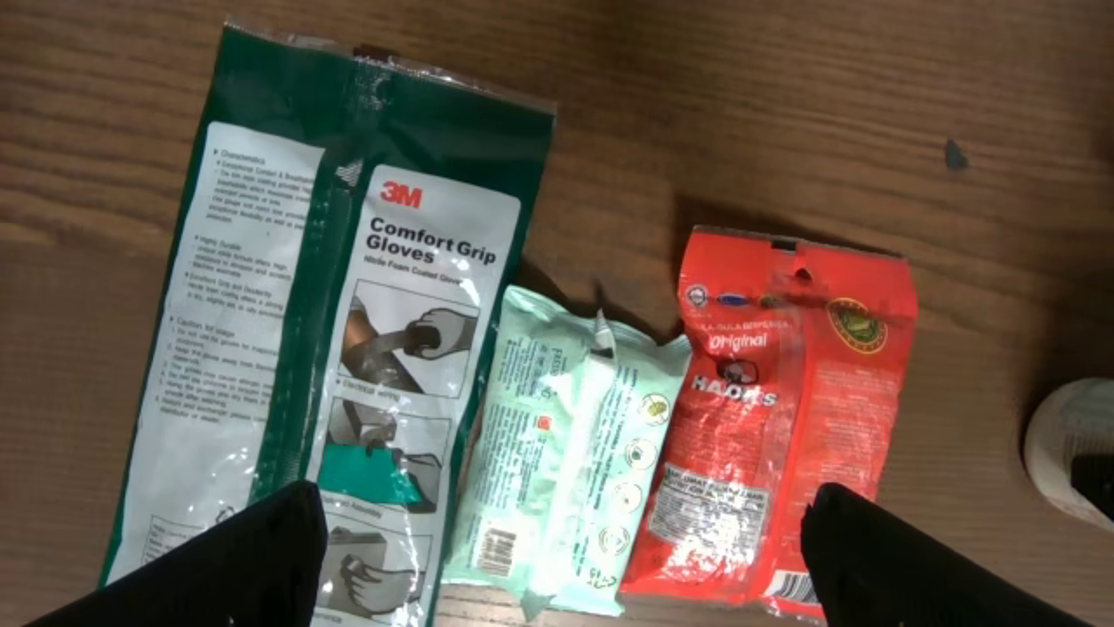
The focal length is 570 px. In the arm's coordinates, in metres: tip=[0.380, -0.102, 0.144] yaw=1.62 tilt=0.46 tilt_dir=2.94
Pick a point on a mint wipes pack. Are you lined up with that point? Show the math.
Mint wipes pack: at (585, 380)
Going straight down, the gripper lands at: (519, 396)
Offset right in the picture ~ 0.026 m
Offset up in the picture ~ 0.007 m
Picture right, in the arm's axes = (cos(yaw), sin(yaw)) = (cos(1.62), sin(1.62)) = (-0.049, 0.999)
Picture up, in the arm's axes = (-sin(yaw), cos(yaw)) = (-0.999, -0.049)
Move = offset right * picture right + offset up * picture up = 0.026 * (-0.049, 0.999) + 0.007 * (-0.999, -0.049) = (-0.008, 0.026) m
Goal = tip + move = (0.380, -0.102) + (-0.008, 0.026) = (0.372, -0.076) m
Length of the move = sqrt((-0.008)**2 + 0.026**2) = 0.027 m
Lined up (within 0.02 m)? 0.027 >= 0.02, so no
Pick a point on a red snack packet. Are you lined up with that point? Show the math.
Red snack packet: at (798, 307)
Going straight down, the gripper lands at: (519, 396)
Offset right in the picture ~ 0.115 m
Offset up in the picture ~ 0.036 m
Picture right, in the arm's axes = (cos(yaw), sin(yaw)) = (cos(1.62), sin(1.62)) = (-0.049, 0.999)
Picture up, in the arm's axes = (-sin(yaw), cos(yaw)) = (-0.999, -0.049)
Move = offset right * picture right + offset up * picture up = 0.115 * (-0.049, 0.999) + 0.036 * (-0.999, -0.049) = (-0.042, 0.113) m
Goal = tip + move = (0.380, -0.102) + (-0.042, 0.113) = (0.338, 0.011) m
Length of the move = sqrt((-0.042)**2 + 0.113**2) = 0.121 m
Lined up (within 0.02 m)? 0.121 >= 0.02, so no
